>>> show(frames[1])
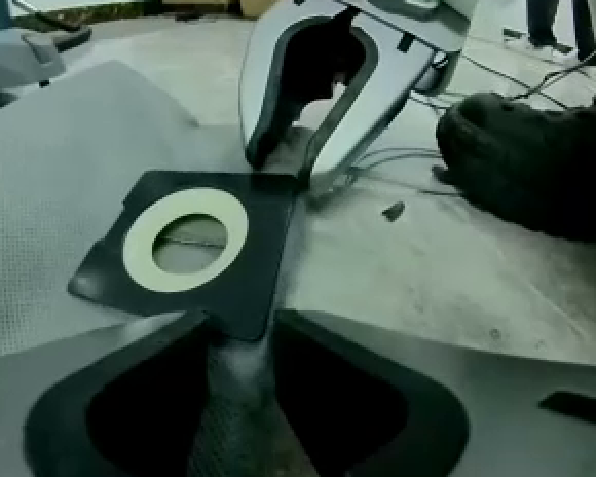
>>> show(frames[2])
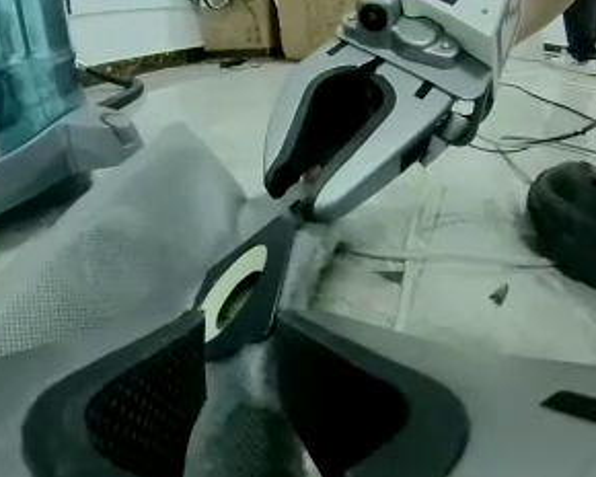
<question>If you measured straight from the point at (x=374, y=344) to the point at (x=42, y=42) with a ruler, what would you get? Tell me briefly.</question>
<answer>About 364 mm, straight-line.</answer>
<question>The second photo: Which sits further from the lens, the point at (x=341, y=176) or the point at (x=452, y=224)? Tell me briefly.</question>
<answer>Looks like the point at (x=452, y=224).</answer>
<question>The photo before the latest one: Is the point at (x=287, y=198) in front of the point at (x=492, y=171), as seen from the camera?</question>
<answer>Yes</answer>
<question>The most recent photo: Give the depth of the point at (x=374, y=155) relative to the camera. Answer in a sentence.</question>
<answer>The camera is 160 mm from the point at (x=374, y=155).</answer>
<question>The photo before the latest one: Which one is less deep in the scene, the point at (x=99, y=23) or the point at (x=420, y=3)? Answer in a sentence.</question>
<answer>The point at (x=420, y=3) sits closer.</answer>
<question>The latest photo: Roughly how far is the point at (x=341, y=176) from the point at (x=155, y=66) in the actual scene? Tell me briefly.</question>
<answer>Straight line: 1586 mm.</answer>
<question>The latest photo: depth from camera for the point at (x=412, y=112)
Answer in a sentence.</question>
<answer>I'd say 160 mm.</answer>
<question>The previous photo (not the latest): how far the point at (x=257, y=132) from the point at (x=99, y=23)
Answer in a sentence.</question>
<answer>I get 1528 mm.</answer>
